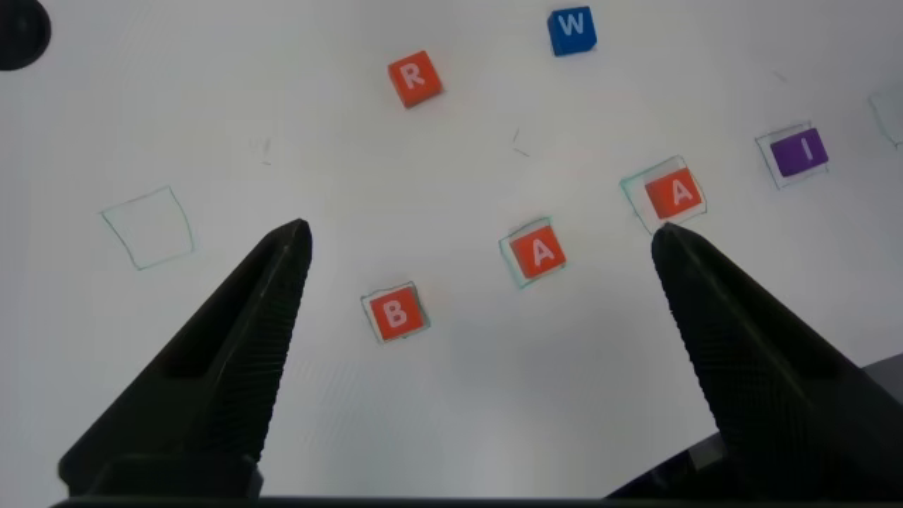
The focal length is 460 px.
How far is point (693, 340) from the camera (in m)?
0.10
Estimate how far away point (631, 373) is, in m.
0.34
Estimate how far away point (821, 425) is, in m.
0.07
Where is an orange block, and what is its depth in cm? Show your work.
Pixel: (672, 191)
Edges: (652, 203), (694, 184)
Span in pixels = √((694 - 652)² + (203 - 184)²) = 46 px
Actual span ≈ 3.3 cm
Depth = focal length · actual span / span in pixels = 460 · 3.3 / 46 = 33.0 cm
